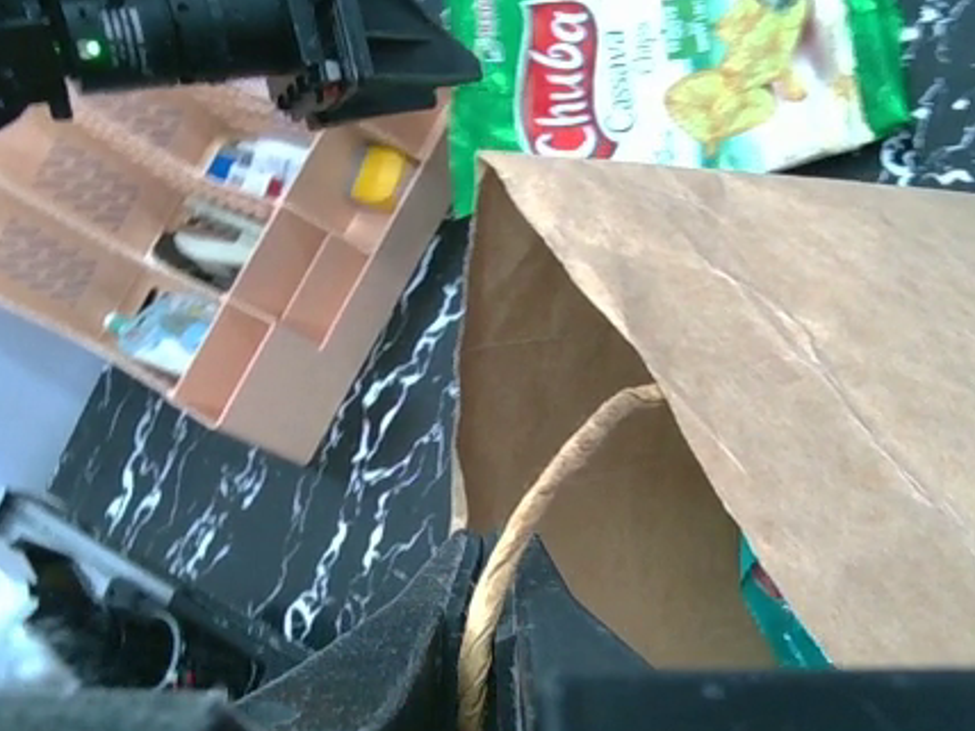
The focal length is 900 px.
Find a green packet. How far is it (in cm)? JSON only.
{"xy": [752, 58], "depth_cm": 55.7}
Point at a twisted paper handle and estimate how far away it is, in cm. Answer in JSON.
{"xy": [484, 609], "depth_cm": 10.2}
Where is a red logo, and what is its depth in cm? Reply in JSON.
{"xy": [561, 35], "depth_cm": 59.3}
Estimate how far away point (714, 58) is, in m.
0.579
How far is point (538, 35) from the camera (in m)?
0.592
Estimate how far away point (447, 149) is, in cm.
66.7
